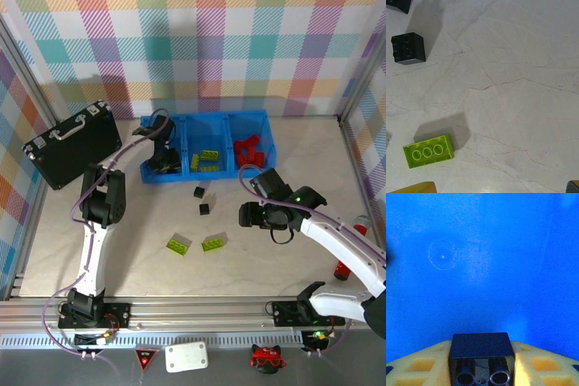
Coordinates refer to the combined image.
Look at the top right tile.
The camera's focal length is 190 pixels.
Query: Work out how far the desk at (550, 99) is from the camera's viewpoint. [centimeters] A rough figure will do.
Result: 22
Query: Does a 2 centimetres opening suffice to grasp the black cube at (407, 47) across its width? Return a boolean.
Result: false
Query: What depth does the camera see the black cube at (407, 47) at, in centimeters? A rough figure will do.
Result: 23
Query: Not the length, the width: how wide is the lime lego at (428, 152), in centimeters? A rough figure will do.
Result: 3
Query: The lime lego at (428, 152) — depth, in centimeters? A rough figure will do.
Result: 25
